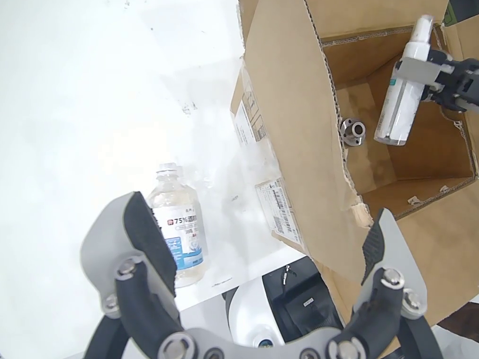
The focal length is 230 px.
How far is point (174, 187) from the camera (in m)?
0.334
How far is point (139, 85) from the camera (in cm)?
35.1
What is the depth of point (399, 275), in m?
0.082
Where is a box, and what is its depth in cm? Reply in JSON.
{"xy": [302, 80], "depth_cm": 14.3}
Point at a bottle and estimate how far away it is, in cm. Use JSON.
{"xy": [172, 201], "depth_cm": 32.0}
